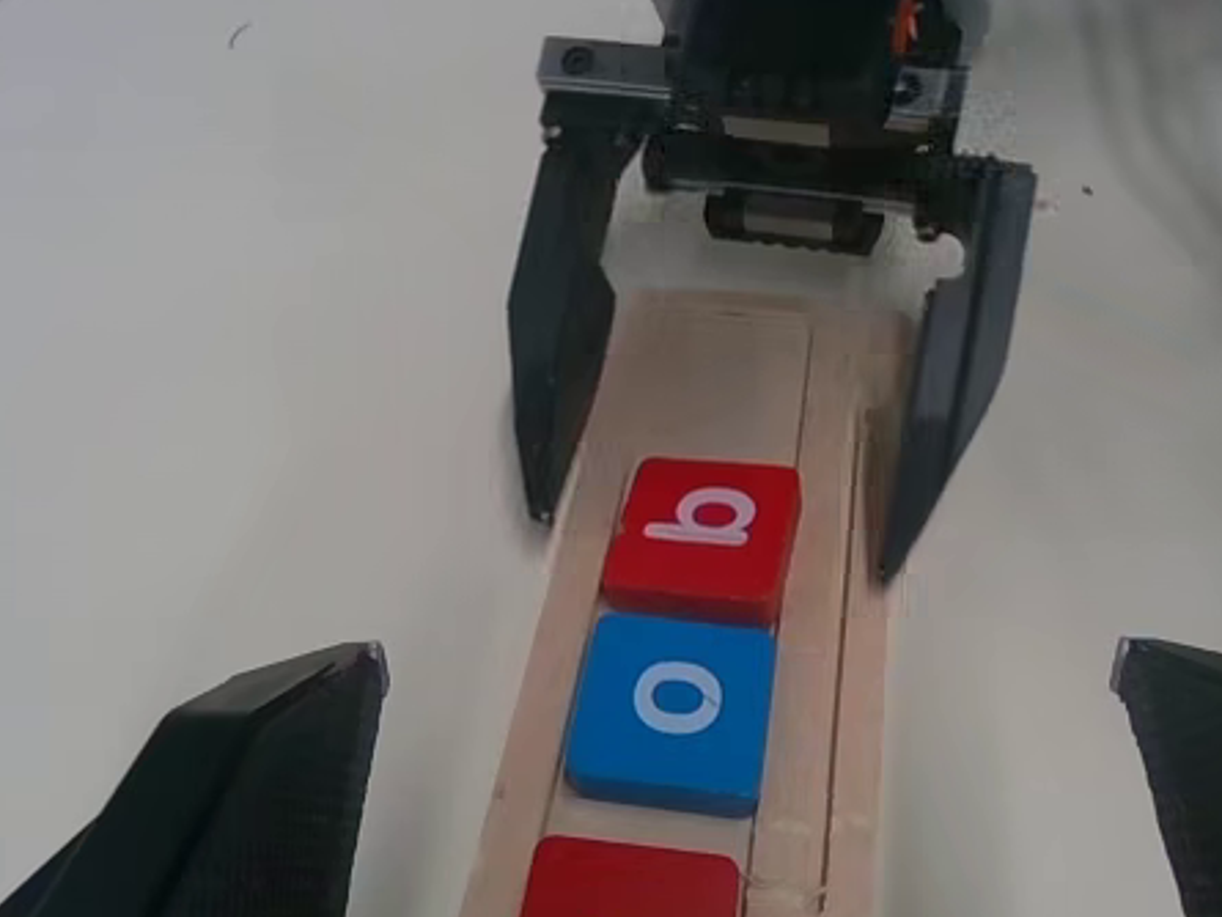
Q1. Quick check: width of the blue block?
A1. 3.0 cm.

